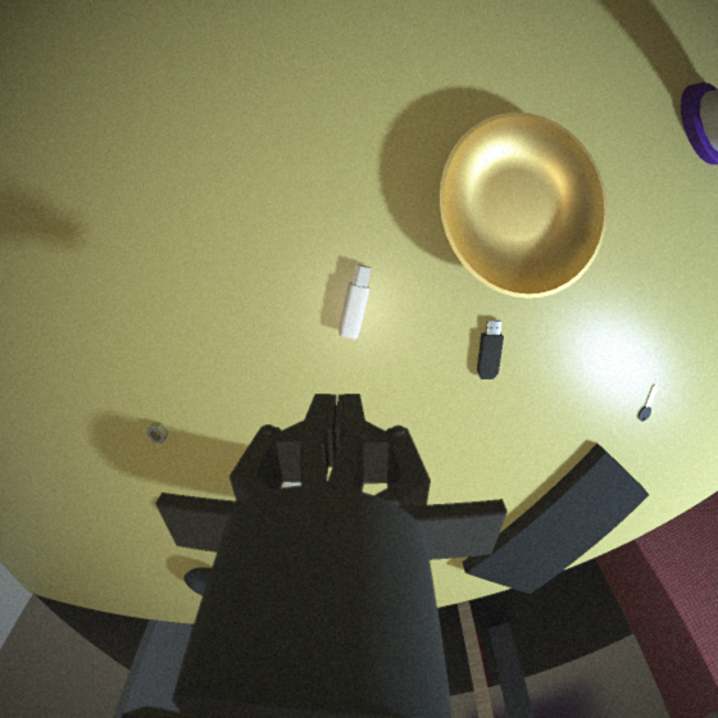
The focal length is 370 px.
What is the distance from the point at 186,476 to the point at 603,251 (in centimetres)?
47.2

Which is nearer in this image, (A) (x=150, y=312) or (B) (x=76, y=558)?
(A) (x=150, y=312)

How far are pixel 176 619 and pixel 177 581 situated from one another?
175 mm

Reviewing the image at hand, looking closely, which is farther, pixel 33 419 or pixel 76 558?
pixel 76 558

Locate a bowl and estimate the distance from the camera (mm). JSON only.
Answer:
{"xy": [523, 204], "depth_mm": 249}

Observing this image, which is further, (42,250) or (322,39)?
(42,250)

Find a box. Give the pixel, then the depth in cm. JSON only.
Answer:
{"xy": [560, 525], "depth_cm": 36.5}

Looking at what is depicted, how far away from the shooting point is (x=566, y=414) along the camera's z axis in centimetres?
32.7

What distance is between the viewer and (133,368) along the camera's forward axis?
0.31 metres

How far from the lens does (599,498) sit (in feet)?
1.15

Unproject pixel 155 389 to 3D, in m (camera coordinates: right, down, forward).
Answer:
(-0.197, 0.029, 0.317)

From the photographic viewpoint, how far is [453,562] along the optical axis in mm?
413

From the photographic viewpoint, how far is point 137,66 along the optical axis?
20.0 cm

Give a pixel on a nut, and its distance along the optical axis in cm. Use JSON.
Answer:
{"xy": [159, 431], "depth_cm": 32.4}

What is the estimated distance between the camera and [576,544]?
38.4 cm

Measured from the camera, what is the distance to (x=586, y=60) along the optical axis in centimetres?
19.7

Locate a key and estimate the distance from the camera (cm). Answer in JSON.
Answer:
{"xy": [646, 409], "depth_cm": 32.4}

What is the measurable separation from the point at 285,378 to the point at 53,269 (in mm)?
267

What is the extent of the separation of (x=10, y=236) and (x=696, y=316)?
29.73 inches

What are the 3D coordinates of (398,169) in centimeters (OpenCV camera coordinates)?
(2.9, -14.0, 24.6)

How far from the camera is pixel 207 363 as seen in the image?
30.6 cm

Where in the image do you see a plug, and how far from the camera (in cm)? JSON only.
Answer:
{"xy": [355, 303], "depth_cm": 27.2}

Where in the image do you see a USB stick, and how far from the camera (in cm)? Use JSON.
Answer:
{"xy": [490, 350], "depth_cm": 29.2}
